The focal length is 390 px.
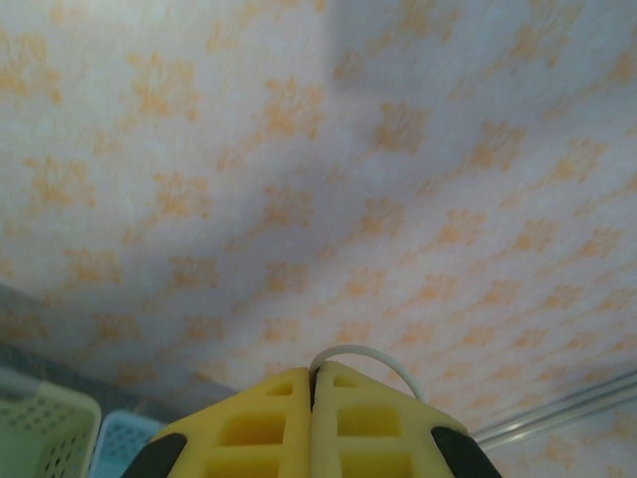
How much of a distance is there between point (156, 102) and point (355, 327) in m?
0.348

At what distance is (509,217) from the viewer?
0.411 metres

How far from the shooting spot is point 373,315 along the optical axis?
0.492m

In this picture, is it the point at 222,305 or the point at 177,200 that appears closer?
the point at 177,200

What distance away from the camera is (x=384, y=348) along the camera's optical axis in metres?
0.544

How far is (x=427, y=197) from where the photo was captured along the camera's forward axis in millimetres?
379

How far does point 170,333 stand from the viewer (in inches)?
18.13

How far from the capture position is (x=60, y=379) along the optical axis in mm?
459

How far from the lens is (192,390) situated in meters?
0.548

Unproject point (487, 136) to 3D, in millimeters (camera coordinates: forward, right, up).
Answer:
(343, 153, 91)

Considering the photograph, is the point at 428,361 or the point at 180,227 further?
the point at 428,361

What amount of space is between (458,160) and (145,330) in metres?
0.382

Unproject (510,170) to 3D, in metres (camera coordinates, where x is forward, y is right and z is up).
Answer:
(0.371, 0.187, 0.066)

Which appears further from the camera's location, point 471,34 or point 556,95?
point 556,95

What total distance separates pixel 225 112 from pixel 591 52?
0.290 meters

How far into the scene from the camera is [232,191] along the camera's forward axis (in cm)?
34.5

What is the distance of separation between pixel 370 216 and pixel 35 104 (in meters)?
0.286

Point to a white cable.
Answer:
[370, 354]
